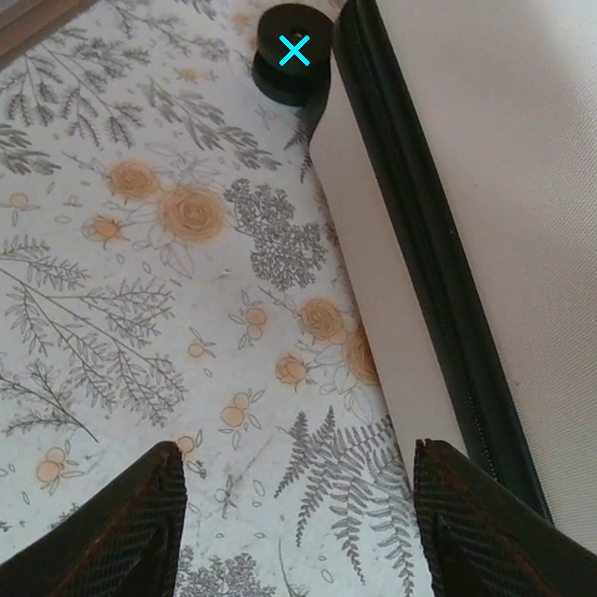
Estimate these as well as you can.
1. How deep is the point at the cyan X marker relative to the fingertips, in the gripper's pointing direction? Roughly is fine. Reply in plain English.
Ignoring sideways offset, the point at the cyan X marker is ahead of the fingertips along the tool axis by 30 cm.
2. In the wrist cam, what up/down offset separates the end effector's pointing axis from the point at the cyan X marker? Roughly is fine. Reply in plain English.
The TCP, moving up or down in the tool frame to center on the point at the cyan X marker, needs to go 8 cm up.
